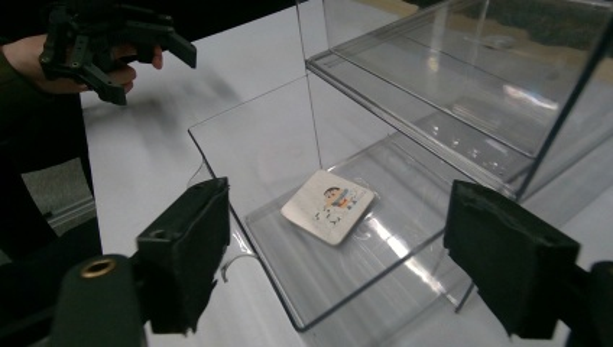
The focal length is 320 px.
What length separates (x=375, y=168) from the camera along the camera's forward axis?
0.29m

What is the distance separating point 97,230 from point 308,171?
28.1 centimetres

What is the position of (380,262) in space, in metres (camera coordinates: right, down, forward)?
(0.054, 0.064, 0.225)

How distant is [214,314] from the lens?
220mm

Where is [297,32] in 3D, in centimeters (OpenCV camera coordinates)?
(-1.5, -24.2, 53.9)

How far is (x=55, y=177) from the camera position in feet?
4.90

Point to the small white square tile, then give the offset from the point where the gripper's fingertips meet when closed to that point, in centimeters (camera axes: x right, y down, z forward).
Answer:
(328, 204), offset (1.0, 1.9, 14.5)

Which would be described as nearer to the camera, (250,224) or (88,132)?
(250,224)

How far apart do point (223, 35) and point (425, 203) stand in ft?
1.61

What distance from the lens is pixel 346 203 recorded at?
25.2 centimetres

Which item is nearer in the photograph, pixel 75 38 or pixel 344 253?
pixel 344 253

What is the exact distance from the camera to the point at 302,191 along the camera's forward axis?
0.901 feet

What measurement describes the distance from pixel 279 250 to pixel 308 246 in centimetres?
2.3

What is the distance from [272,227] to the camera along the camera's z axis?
0.858 feet

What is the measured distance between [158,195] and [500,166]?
29.1cm

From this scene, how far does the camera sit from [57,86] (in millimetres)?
368

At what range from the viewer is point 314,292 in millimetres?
219
